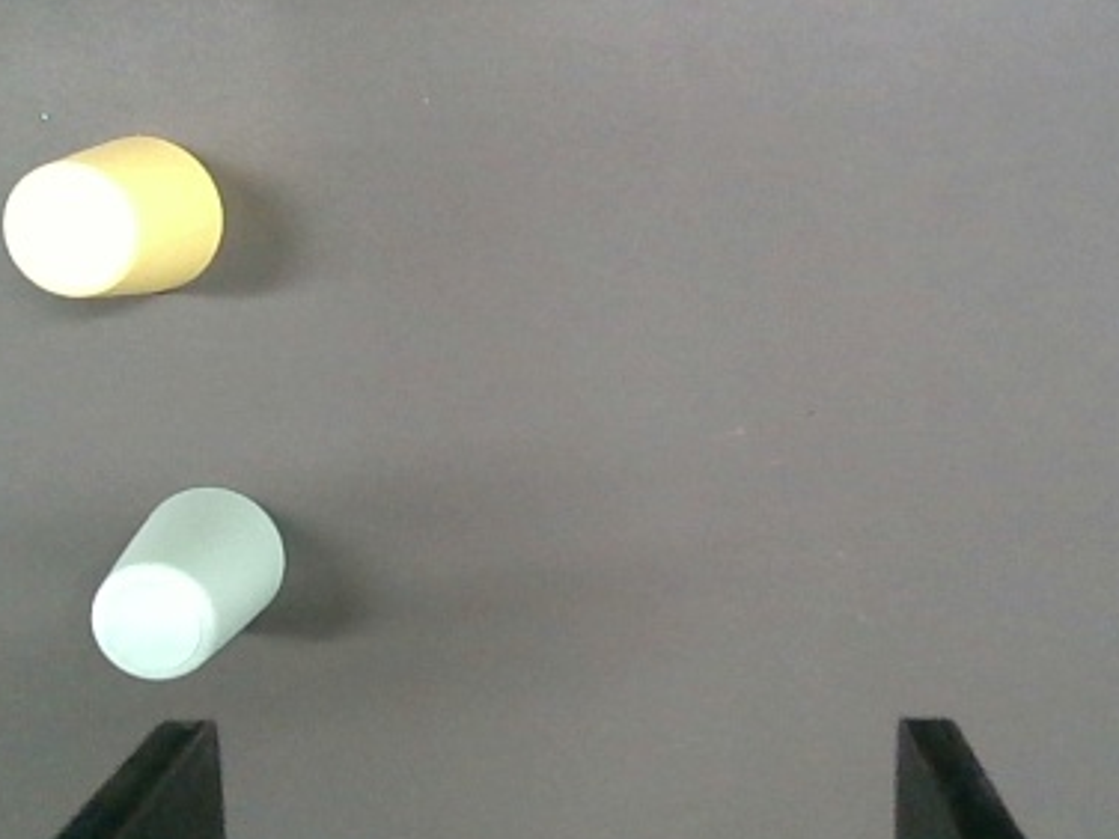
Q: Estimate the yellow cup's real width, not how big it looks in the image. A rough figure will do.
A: About 10 centimetres
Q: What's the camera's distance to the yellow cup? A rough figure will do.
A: About 48 centimetres
